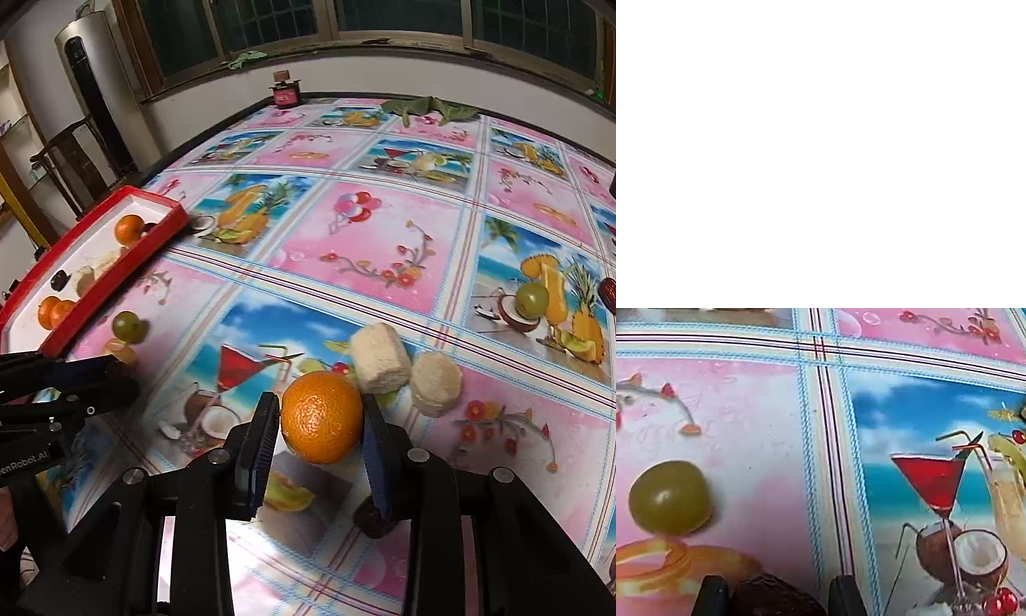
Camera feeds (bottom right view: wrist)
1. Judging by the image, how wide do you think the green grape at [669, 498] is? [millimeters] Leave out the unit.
26
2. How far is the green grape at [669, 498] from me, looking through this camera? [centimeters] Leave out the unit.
13
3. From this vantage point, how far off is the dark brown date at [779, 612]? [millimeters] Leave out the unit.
111
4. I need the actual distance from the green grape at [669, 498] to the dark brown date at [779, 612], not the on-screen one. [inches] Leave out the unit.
2
